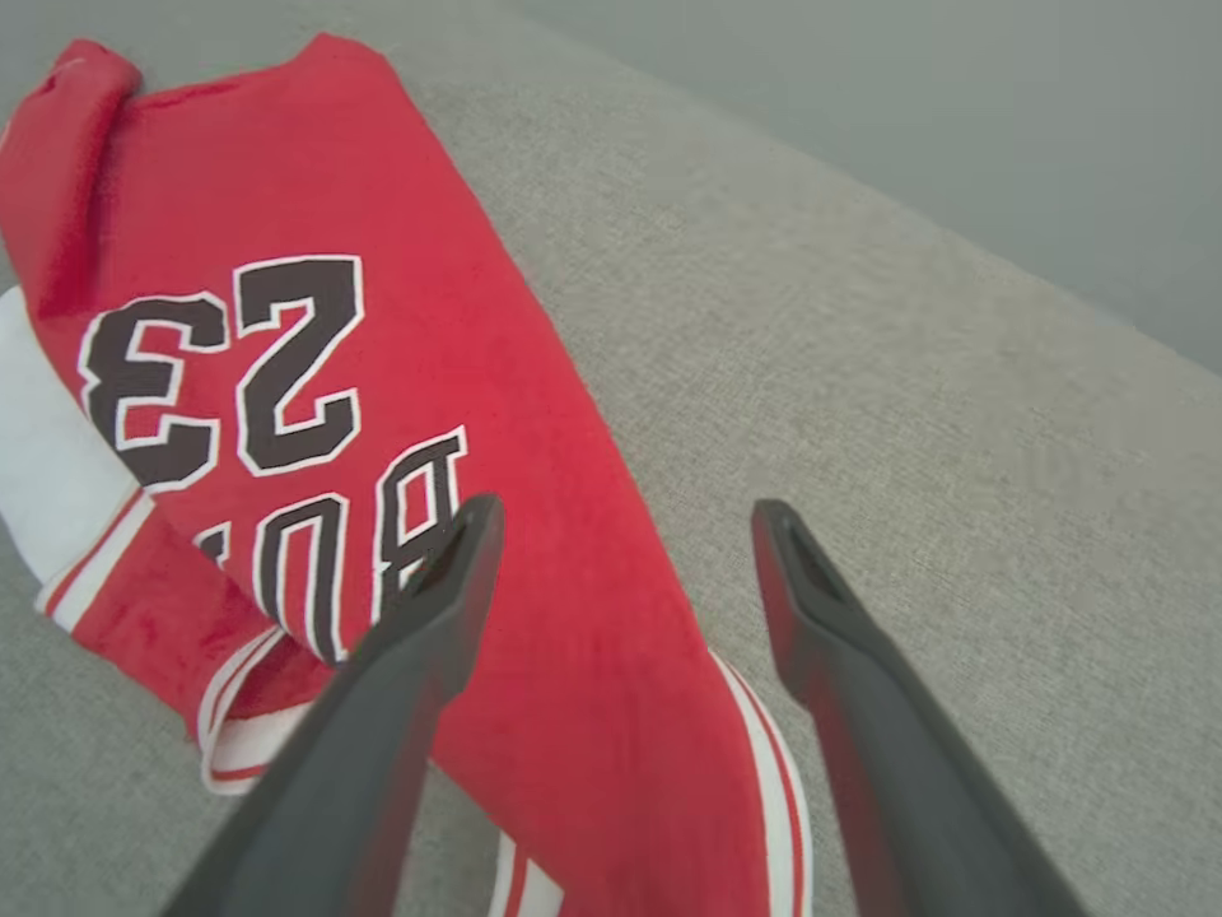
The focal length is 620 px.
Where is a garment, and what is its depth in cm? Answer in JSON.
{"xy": [302, 167], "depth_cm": 24.6}
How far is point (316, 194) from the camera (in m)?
0.238
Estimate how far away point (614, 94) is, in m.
0.319
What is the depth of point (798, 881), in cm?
14.0
